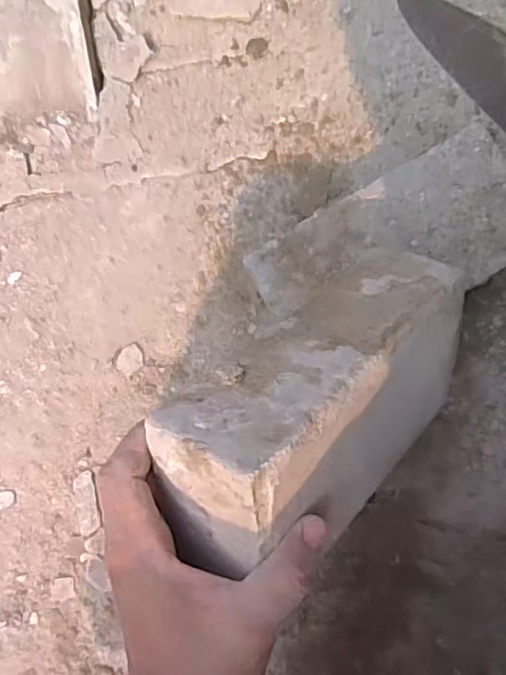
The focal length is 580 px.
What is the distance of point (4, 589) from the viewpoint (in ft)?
1.63

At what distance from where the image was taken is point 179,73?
544 mm

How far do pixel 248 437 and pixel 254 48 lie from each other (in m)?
0.42

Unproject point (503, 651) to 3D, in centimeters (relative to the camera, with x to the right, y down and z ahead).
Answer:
(19.6, 24.5, 45.1)

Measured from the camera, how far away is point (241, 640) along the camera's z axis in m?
0.24

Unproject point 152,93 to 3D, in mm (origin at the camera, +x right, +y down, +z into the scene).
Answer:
(-93, -226, 543)

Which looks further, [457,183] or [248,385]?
[457,183]

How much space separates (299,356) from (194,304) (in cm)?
24.4

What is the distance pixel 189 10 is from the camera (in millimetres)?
543

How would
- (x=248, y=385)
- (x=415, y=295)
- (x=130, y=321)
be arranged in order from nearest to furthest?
(x=248, y=385) → (x=415, y=295) → (x=130, y=321)

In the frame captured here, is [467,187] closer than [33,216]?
Yes

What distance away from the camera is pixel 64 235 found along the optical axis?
0.54m

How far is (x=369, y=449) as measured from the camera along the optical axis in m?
0.31

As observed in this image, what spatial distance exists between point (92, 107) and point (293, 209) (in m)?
0.21

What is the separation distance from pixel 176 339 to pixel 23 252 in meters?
0.17

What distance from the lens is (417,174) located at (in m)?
0.44

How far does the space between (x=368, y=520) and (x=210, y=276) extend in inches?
9.73

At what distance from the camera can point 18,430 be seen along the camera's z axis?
1.668 feet

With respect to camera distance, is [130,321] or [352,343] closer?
[352,343]

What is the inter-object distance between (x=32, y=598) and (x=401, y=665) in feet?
1.01

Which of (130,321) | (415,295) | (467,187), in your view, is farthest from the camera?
(130,321)

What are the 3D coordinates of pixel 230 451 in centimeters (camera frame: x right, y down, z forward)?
(-0.9, 4.6, 23.8)

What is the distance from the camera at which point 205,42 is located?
1.784ft
